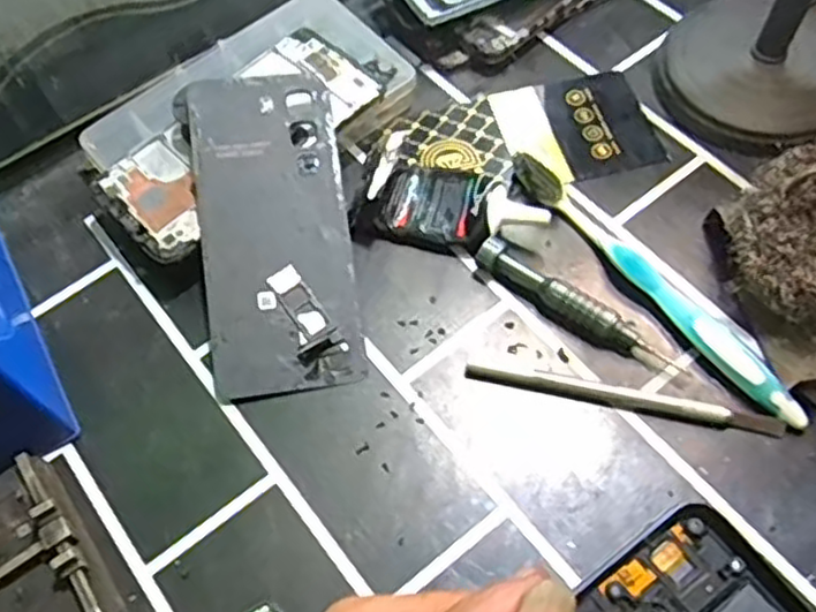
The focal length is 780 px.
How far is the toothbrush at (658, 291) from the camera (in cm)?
38.3
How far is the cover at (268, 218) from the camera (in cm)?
39.3
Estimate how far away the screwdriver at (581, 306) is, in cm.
37.7
